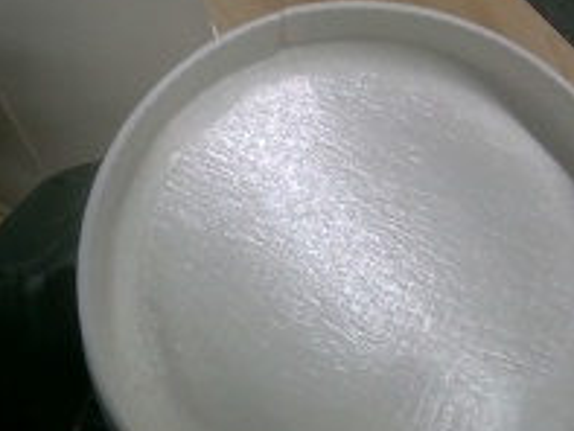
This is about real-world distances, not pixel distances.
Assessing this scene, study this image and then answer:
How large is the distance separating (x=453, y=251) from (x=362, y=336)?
15 mm

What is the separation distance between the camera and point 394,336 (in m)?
0.075

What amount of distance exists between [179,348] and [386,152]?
0.035 m

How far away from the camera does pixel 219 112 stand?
0.083 metres

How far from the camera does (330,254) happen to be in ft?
0.255

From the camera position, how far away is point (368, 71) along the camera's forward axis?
0.085 m

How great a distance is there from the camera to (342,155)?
82 millimetres

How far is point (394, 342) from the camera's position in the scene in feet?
0.245

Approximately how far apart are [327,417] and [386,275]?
0.70 inches

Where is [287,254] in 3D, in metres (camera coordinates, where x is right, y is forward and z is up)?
(0.000, 0.078, -0.005)

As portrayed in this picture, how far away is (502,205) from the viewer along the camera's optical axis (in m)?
0.080

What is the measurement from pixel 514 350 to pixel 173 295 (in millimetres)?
40

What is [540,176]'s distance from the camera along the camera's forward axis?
0.081 m

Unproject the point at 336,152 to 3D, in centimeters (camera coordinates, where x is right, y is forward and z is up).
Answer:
(0.6, 8.2, 0.8)

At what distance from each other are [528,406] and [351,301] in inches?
0.89

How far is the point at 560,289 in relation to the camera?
0.077m

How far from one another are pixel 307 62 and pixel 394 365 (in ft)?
0.134

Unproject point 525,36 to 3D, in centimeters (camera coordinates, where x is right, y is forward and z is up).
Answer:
(14.3, 37.0, 10.7)
